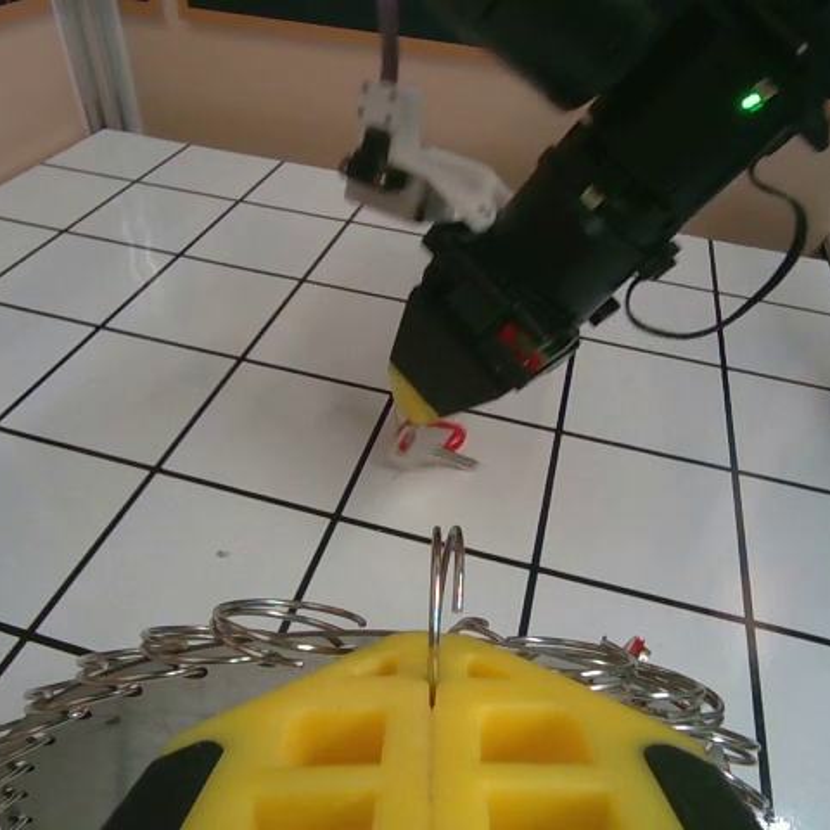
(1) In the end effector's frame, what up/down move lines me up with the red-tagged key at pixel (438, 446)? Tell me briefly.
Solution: The gripper should go 4.2 inches down.
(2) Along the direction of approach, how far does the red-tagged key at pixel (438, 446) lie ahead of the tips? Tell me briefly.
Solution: 10.1 inches.
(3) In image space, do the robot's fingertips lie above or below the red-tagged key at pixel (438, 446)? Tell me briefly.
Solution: In the picture, the robot's fingertips are below the red-tagged key at pixel (438, 446).
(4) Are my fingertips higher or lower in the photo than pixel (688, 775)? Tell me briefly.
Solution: The fingertips are higher in the photo.
